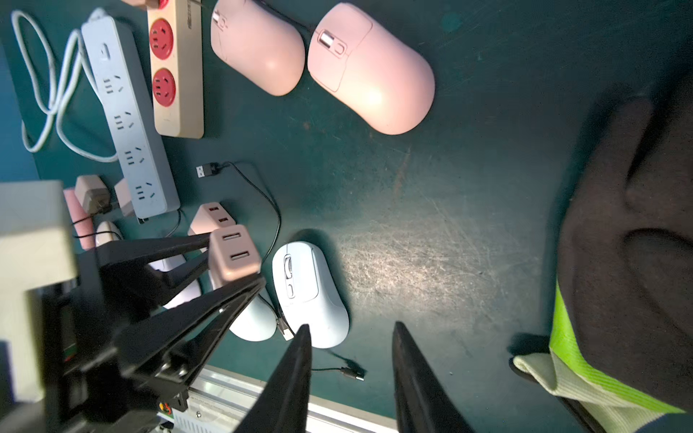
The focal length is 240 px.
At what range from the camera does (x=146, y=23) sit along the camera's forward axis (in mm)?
303

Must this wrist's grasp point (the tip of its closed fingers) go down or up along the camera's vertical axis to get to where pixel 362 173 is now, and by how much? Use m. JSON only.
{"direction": "up", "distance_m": 0.078}

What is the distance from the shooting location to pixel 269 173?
0.263 m

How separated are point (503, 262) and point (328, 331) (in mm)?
162

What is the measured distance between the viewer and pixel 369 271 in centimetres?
23.4

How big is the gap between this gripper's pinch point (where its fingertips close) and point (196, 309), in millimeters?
106

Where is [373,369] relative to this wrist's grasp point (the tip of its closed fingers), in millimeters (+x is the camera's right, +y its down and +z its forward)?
(23, 107, 156)

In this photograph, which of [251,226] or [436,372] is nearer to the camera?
[436,372]

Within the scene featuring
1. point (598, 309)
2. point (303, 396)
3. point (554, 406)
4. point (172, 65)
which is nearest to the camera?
point (303, 396)

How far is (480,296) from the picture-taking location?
0.650 ft

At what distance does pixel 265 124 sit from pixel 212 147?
86mm

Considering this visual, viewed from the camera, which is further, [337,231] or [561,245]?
[337,231]

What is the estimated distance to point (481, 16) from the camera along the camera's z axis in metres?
0.170

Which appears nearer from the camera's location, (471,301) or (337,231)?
(471,301)

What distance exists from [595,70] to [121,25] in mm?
468

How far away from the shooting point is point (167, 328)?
132 millimetres

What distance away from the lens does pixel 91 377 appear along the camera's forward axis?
0.116 meters

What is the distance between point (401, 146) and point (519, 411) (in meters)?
0.226

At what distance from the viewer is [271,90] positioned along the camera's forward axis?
9.10 inches

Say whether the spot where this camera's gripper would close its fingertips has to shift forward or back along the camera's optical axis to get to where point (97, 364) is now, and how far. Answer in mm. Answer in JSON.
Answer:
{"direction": "forward", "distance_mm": 22}

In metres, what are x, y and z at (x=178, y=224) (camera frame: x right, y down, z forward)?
(-0.233, 0.025, 0.338)

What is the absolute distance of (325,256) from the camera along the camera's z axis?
0.824 ft

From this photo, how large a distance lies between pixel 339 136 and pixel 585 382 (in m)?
0.244

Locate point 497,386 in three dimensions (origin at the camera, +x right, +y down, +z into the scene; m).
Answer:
(0.127, 0.142, 0.204)

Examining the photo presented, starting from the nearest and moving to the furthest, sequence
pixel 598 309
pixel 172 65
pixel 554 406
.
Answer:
pixel 598 309 < pixel 554 406 < pixel 172 65

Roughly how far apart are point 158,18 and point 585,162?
1.303ft

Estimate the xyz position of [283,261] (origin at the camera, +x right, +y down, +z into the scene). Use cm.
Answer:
(-6.2, 5.2, 24.1)
